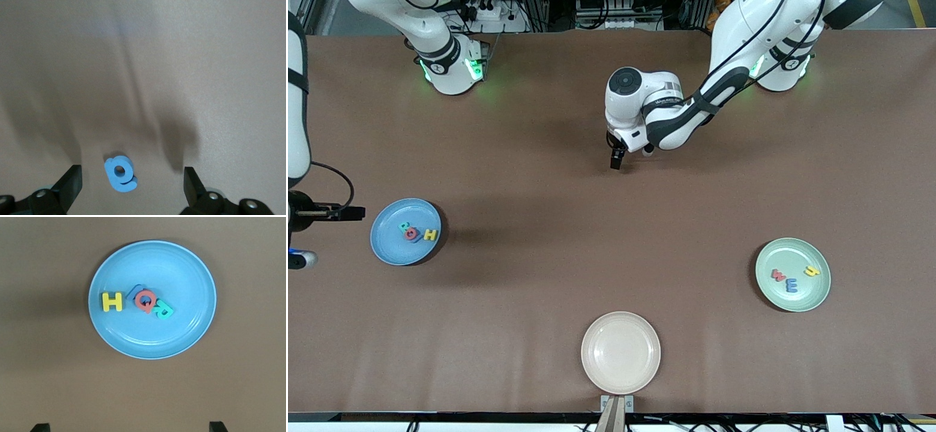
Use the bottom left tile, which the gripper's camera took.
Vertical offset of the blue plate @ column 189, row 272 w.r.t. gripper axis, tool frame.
up: 11.5 centimetres
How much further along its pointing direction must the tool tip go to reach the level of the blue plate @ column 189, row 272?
about 26.3 centimetres
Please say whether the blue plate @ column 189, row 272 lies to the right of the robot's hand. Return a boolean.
true
